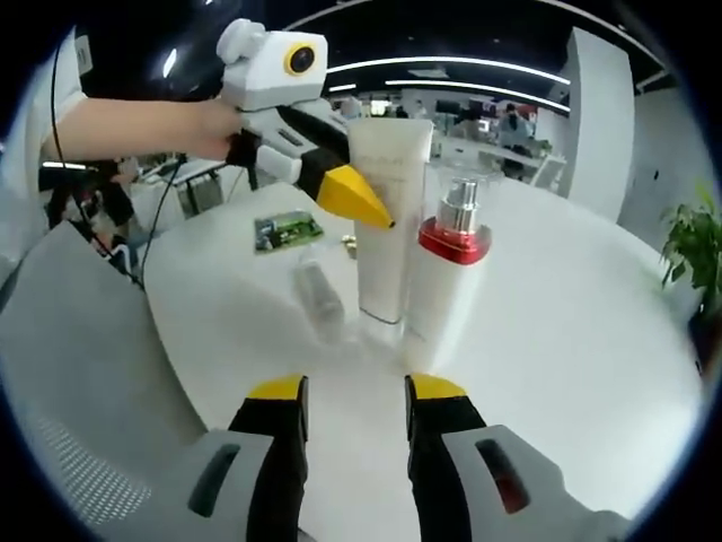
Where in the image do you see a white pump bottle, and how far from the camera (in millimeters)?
(446, 282), 124 millimeters

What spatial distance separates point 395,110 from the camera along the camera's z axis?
15.170 feet

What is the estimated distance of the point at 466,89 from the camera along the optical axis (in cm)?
384.1

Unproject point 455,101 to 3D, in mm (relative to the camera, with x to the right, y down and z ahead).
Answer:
(2238, -3901, 4079)

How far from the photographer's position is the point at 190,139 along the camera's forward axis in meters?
0.145

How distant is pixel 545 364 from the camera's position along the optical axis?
17.6cm

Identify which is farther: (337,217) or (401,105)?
(401,105)

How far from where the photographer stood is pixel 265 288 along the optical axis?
293 mm

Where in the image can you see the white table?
(587, 339)

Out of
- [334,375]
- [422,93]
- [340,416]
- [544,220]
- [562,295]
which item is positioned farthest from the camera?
[422,93]

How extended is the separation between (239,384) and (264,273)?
0.561ft

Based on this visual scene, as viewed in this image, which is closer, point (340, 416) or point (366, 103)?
point (340, 416)

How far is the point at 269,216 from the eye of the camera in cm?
48.8

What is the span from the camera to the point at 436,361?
17.3cm

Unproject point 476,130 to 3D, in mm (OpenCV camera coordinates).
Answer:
(2178, -2582, 3395)

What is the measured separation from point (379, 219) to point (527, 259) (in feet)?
1.087

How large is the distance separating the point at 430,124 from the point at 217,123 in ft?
0.532

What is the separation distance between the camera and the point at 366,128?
12.9 cm

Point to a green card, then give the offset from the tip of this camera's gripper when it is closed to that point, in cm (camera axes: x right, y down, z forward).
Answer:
[287,232], offset (-13.7, -12.8, 28.7)

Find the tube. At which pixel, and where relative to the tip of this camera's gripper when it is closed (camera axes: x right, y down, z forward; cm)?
(384,267), offset (0.8, -5.9, 4.3)

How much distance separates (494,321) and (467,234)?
0.170 meters

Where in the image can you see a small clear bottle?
[319, 296]
